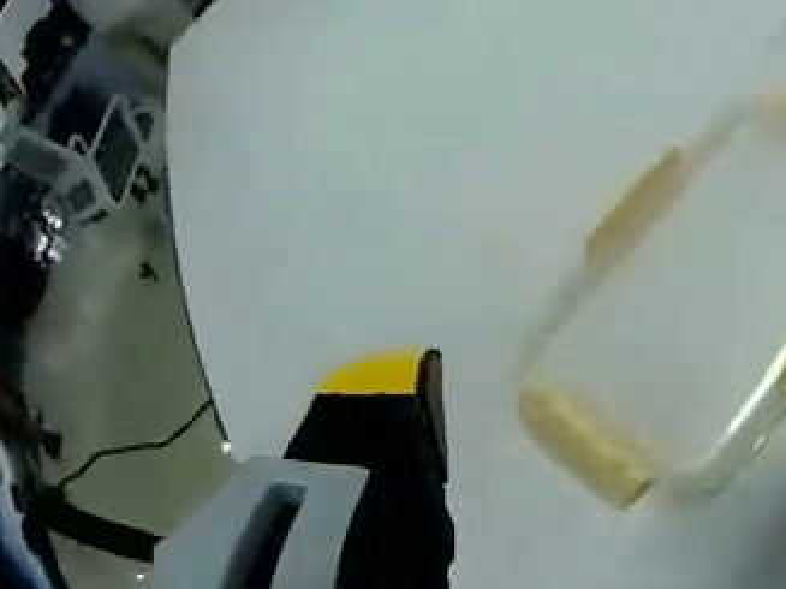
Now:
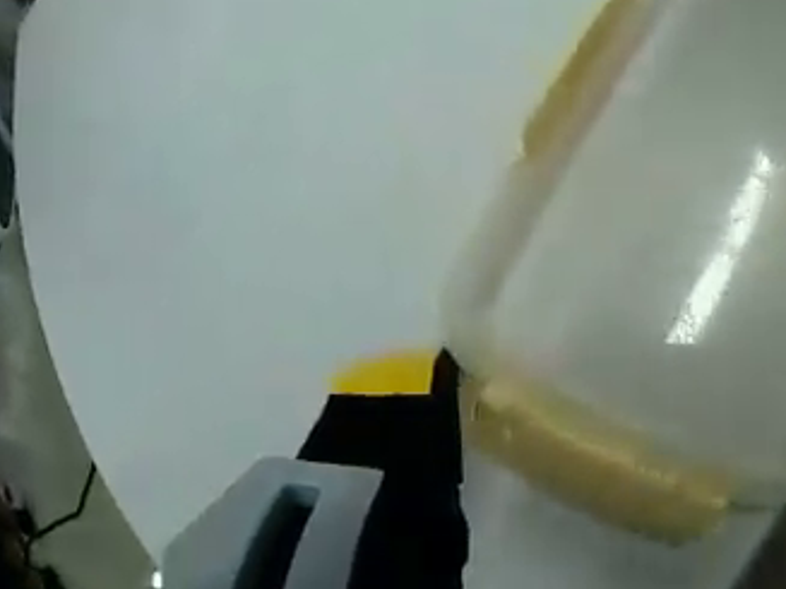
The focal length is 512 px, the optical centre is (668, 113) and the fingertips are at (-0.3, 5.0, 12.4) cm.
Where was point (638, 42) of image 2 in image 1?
[674, 196]
